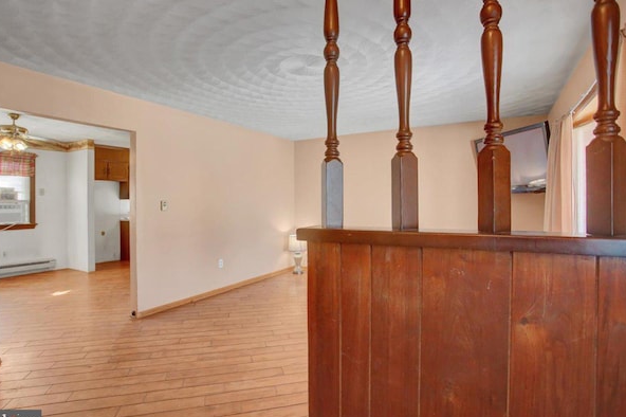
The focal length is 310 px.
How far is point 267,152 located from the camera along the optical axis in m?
5.28

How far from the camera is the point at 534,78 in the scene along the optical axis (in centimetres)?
292

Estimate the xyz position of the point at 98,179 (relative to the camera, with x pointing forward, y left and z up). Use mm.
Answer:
(6041, 4186, 570)

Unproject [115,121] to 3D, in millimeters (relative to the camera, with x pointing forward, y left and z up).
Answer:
(3193, 2036, 901)

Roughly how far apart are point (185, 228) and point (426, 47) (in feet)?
10.7

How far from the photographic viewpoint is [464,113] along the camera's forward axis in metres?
4.08

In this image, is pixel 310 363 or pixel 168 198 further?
pixel 168 198

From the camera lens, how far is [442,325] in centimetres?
76

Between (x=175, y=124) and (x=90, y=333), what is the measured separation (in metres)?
2.43

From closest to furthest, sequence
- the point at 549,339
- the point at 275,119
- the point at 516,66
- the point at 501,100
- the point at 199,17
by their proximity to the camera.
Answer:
the point at 549,339 → the point at 199,17 → the point at 516,66 → the point at 501,100 → the point at 275,119

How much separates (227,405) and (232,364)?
1.70ft

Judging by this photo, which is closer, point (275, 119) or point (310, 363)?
point (310, 363)

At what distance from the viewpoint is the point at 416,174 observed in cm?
87

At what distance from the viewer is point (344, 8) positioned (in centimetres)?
183

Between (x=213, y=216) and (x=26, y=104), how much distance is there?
2233 millimetres

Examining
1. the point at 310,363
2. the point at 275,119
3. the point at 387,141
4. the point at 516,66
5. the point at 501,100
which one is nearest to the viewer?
the point at 310,363

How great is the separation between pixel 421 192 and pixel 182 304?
3.74 m

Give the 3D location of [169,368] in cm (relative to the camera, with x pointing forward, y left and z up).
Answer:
(241, 111, -124)

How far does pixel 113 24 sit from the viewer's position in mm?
1941

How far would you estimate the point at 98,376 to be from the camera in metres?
2.28

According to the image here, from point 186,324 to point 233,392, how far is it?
4.62 feet

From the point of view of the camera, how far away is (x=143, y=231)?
3.43 metres

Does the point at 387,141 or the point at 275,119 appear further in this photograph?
the point at 387,141
